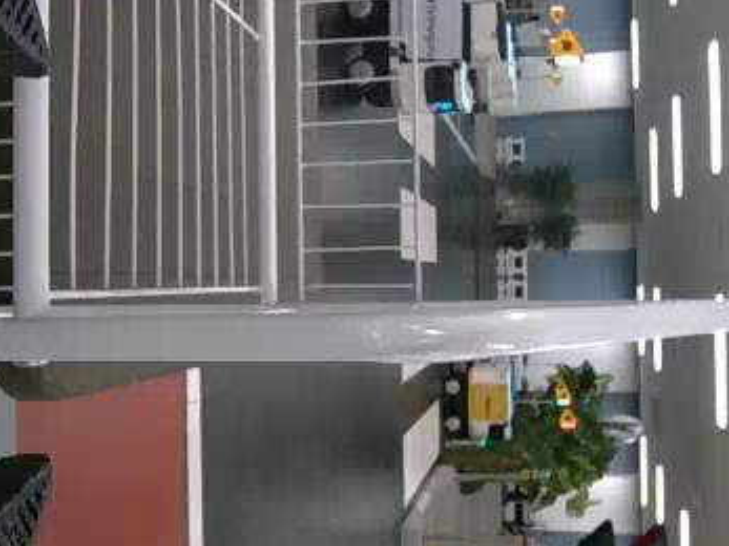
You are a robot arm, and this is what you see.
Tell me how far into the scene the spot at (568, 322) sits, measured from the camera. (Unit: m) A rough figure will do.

It's about 0.29m away.

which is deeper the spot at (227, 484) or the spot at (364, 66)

The spot at (364, 66) is deeper.

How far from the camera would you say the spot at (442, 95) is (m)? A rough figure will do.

Approximately 4.52m.

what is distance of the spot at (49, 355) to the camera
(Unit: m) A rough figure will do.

Close to 0.28m.

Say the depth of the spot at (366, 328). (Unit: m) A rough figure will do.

0.26m.

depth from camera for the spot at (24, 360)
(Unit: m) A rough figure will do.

It's about 0.28m away.

